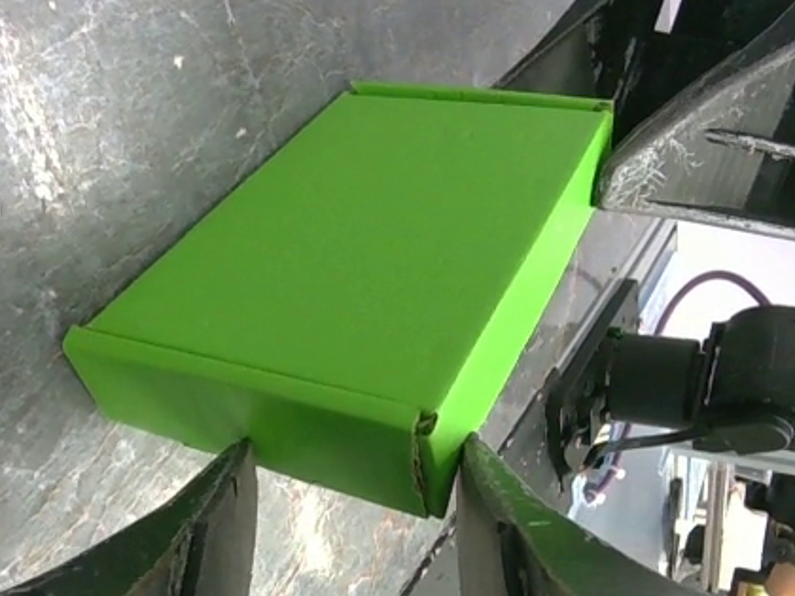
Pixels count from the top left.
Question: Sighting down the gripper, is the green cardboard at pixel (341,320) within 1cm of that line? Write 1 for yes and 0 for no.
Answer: 0

